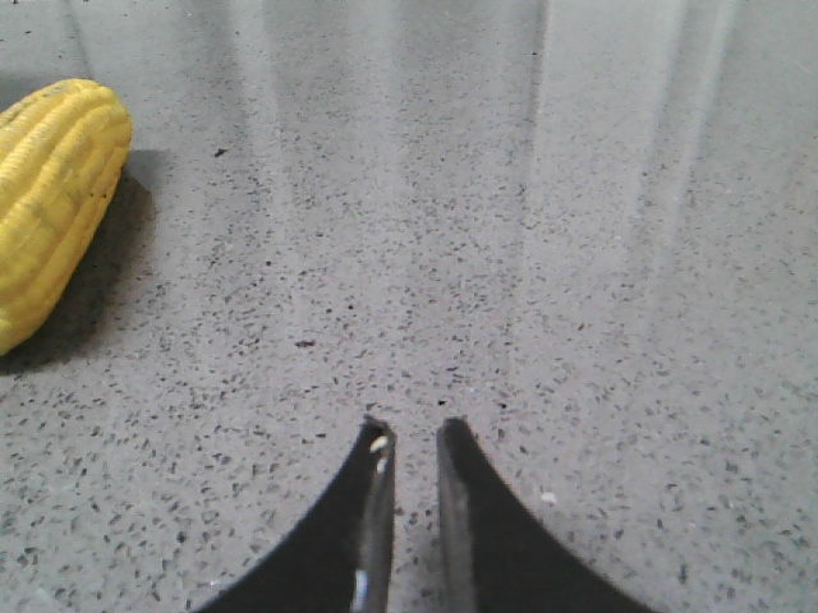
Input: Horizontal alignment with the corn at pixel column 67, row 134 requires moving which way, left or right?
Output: left
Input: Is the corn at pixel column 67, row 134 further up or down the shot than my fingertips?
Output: In the shot, the corn at pixel column 67, row 134 appears further up.
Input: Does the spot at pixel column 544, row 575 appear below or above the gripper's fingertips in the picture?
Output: The spot at pixel column 544, row 575 appears below the gripper's fingertips in the picture.
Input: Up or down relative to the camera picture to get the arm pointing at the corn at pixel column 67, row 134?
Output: Up, in the camera frame.
